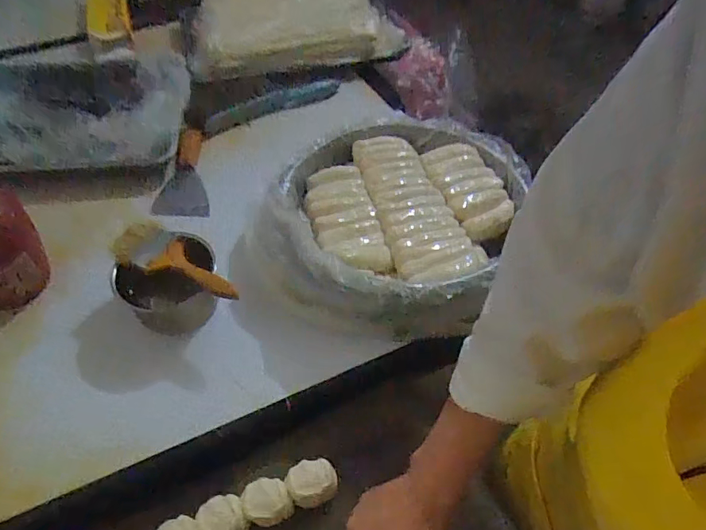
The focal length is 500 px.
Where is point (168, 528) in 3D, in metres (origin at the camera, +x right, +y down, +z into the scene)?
(-0.208, 0.297, 0.545)

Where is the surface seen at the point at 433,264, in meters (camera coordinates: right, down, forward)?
(0.107, 0.000, 0.668)

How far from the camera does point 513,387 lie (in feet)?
1.395

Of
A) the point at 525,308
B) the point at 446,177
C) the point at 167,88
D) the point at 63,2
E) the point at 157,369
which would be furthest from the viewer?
the point at 63,2

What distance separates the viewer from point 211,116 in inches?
41.27

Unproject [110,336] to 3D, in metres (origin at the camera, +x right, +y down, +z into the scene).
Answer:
(-0.328, 0.096, 0.660)

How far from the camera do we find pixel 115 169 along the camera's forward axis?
0.855m

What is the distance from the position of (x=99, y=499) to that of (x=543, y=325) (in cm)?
51.2

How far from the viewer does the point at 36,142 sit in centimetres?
92.6

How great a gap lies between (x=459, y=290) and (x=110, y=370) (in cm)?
45.5

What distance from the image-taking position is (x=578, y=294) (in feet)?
1.270

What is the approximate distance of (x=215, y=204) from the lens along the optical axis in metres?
0.815

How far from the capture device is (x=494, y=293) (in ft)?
1.478

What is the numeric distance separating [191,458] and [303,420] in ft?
0.461

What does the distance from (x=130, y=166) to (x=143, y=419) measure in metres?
0.459

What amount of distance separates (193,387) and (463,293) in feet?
1.192

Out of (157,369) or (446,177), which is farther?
(446,177)

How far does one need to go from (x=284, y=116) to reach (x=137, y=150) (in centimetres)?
31.3

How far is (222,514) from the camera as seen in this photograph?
0.546m

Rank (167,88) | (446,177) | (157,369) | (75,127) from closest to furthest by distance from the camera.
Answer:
(157,369) → (446,177) → (75,127) → (167,88)

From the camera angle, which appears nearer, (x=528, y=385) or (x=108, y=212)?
(x=528, y=385)

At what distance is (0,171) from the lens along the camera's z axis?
83.0cm

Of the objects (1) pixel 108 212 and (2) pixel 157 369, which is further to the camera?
(1) pixel 108 212
